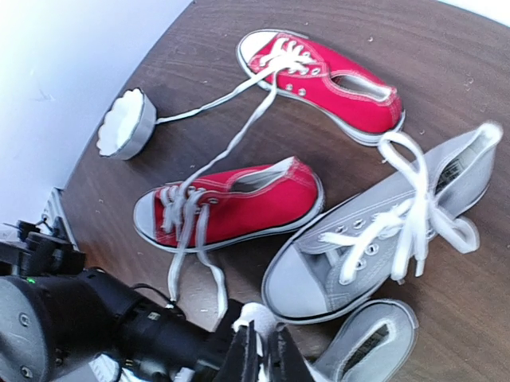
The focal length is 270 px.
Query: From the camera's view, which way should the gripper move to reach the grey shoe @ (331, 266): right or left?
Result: right
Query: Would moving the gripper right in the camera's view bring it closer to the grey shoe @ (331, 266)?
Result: yes
